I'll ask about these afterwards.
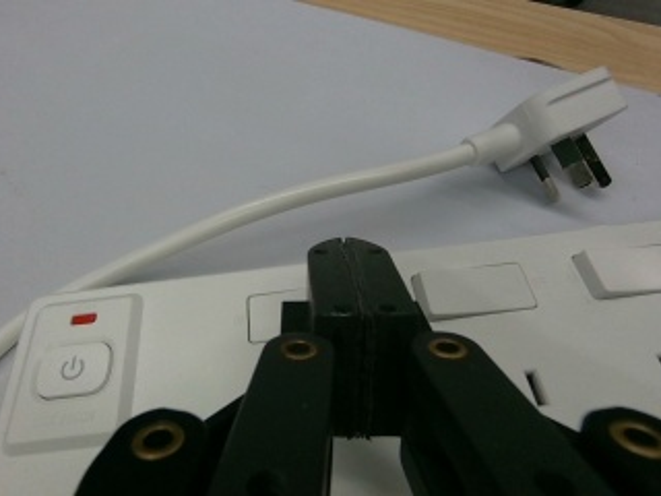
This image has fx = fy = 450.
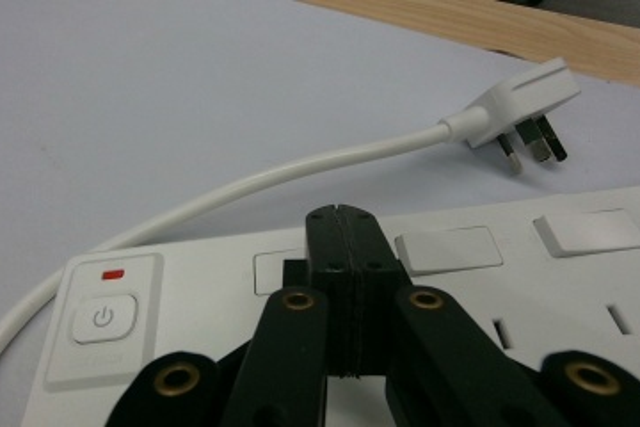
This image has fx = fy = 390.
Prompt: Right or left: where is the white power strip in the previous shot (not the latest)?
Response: left

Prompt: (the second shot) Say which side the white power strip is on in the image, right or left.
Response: left

